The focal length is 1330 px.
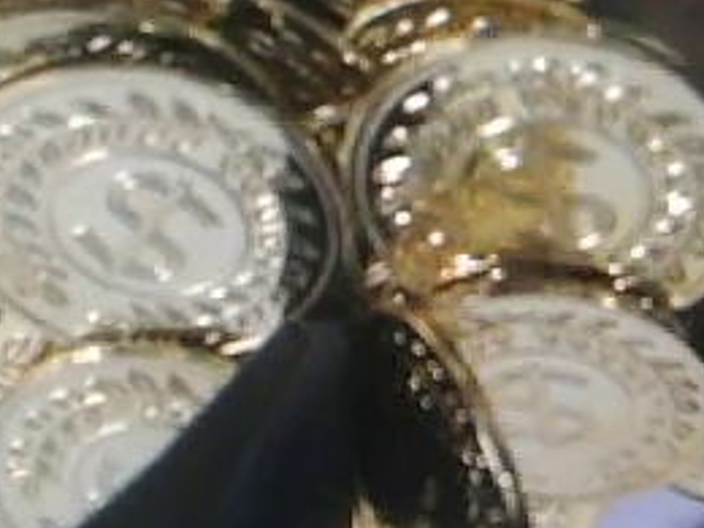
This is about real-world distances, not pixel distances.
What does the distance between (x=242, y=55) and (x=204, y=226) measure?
0.64 inches

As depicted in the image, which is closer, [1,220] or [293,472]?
[293,472]

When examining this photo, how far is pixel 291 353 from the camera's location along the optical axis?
0.110m

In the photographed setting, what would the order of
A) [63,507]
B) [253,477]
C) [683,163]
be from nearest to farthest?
[253,477]
[683,163]
[63,507]

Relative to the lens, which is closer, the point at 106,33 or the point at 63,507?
the point at 106,33

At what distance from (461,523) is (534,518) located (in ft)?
0.050

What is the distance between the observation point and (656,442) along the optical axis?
12.7 cm

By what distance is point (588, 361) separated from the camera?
123mm

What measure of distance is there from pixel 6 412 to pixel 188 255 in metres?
0.025

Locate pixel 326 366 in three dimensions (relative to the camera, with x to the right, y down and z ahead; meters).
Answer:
(-0.002, 0.008, 0.108)

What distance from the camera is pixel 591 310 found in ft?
0.395

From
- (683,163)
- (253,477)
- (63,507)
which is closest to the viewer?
(253,477)

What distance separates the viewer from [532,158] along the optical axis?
0.115 metres

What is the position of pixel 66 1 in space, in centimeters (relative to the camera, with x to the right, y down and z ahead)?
(-2.4, -2.2, 11.3)

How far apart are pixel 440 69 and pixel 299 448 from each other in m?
0.034

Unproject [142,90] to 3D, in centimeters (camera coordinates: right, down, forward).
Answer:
(-1.8, -1.5, 11.5)

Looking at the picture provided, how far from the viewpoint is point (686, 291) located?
0.120 m

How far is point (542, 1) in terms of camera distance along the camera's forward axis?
0.110m

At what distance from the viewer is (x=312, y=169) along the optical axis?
11.8cm

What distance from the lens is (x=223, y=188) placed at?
0.392 ft

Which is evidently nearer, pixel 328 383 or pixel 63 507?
pixel 328 383

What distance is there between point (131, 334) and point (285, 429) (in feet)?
0.115

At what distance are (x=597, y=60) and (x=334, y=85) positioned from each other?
23 millimetres
